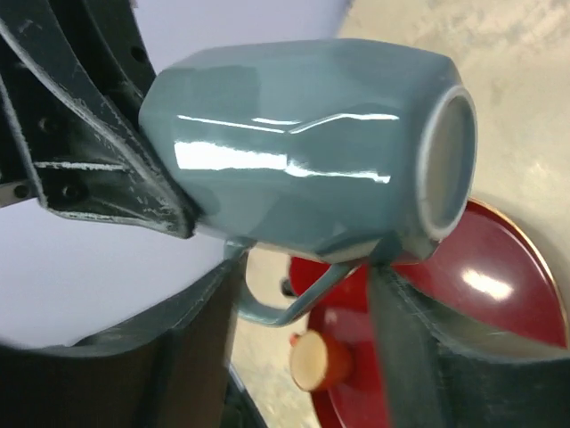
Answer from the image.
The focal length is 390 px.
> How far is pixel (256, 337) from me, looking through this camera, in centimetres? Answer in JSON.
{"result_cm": 63.2}
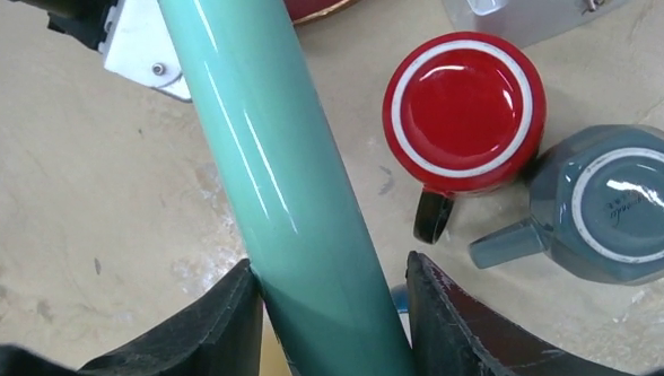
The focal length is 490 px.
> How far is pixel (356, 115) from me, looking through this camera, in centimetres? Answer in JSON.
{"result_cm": 35.2}
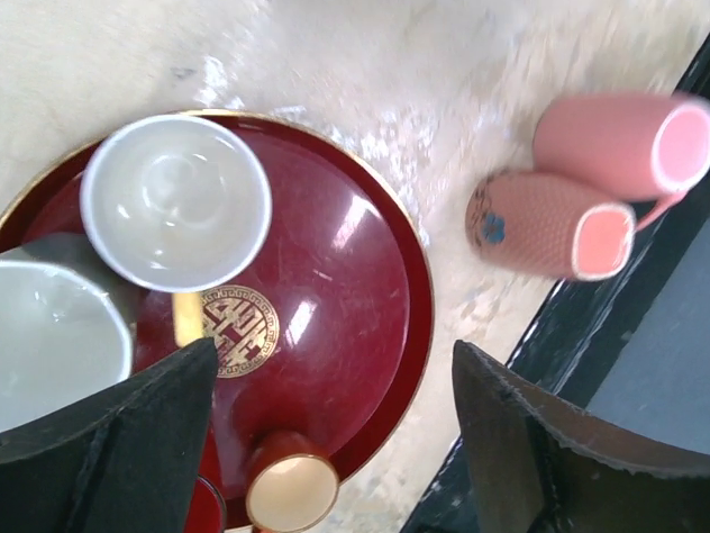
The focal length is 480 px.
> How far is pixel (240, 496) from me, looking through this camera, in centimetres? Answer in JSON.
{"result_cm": 38.0}
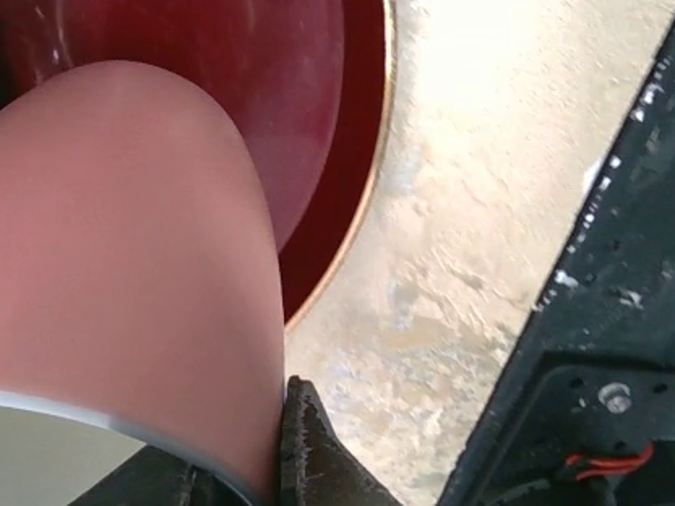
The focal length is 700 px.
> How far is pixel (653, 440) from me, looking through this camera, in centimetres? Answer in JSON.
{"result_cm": 33.9}
